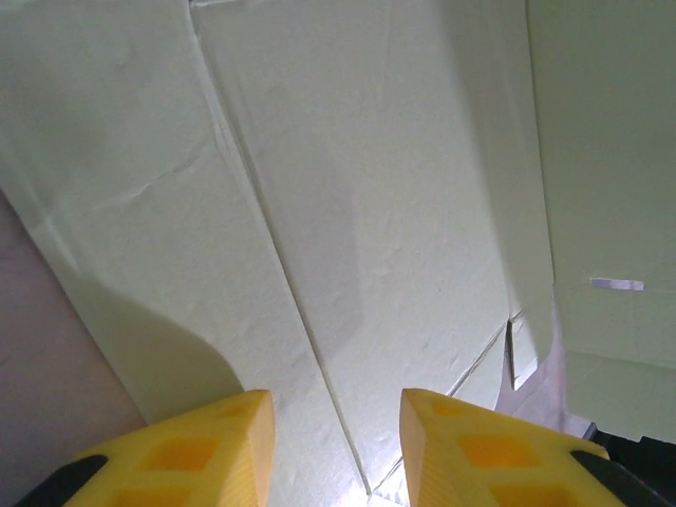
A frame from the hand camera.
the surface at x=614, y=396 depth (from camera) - 245mm
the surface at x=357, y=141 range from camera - 109mm
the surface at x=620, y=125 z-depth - 172mm
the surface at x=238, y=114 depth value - 84mm
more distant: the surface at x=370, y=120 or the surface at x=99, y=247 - the surface at x=370, y=120
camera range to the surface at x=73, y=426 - 69mm
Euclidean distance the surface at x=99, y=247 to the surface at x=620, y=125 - 197mm
